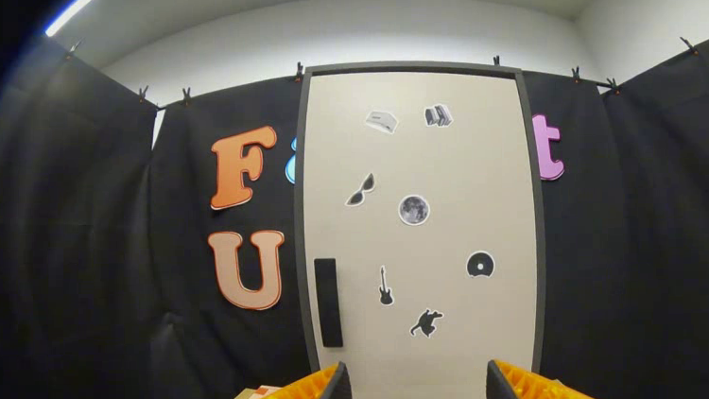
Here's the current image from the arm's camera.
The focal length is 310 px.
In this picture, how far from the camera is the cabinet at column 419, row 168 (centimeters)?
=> About 36 cm from the camera.
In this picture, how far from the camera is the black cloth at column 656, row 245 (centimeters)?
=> About 66 cm from the camera.
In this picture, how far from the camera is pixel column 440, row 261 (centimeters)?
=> About 34 cm from the camera.
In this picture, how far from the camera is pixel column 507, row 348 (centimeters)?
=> About 31 cm from the camera.
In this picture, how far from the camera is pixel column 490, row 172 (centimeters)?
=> About 35 cm from the camera.
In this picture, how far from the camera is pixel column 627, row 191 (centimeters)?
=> About 83 cm from the camera.
